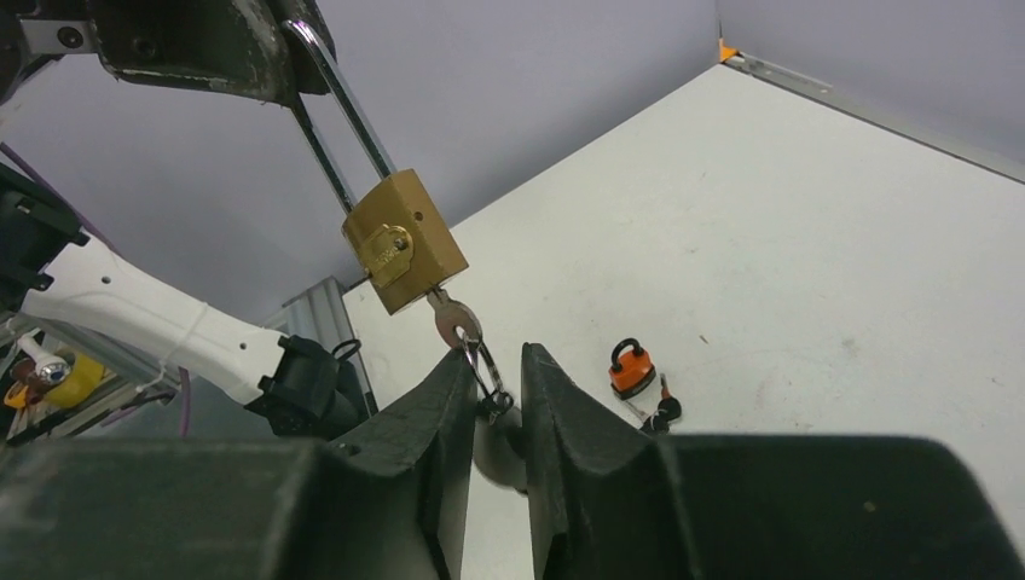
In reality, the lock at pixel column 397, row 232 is 22 mm wide.
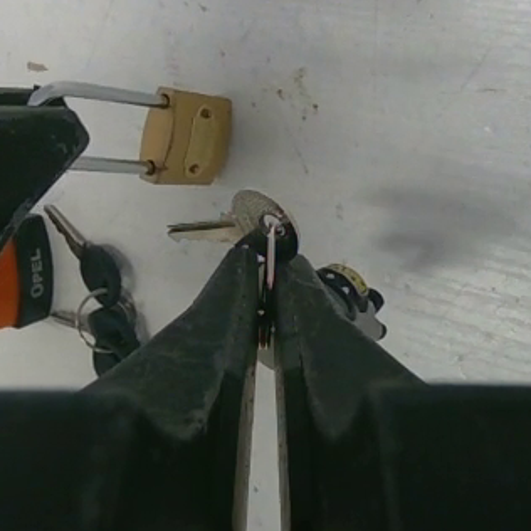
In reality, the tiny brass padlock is 28 mm wide.
